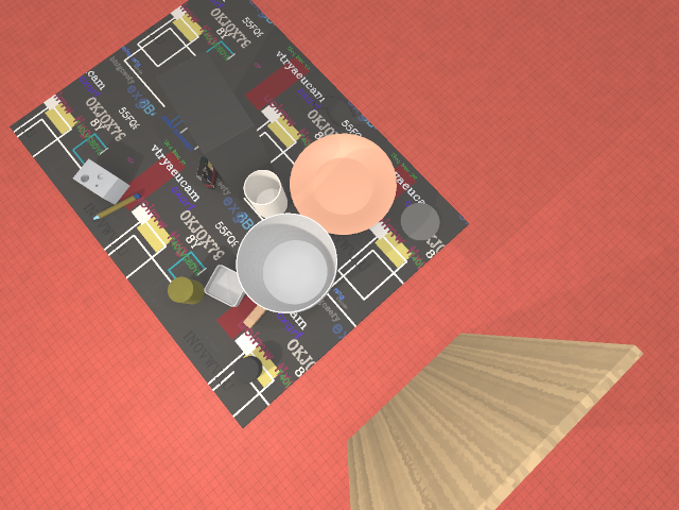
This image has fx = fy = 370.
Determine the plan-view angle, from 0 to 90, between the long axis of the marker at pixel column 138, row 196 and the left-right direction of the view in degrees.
30

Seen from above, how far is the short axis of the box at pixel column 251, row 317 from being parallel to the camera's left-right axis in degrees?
40

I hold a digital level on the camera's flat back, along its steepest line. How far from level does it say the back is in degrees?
11

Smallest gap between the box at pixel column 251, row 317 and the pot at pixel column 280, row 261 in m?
0.022

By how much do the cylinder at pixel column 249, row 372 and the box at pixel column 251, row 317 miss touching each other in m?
0.056

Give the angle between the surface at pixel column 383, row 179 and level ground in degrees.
20

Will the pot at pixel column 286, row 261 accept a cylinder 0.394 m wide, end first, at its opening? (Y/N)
N

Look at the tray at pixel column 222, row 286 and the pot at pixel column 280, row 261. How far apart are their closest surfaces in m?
0.019

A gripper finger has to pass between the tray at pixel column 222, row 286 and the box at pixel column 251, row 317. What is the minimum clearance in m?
0.034

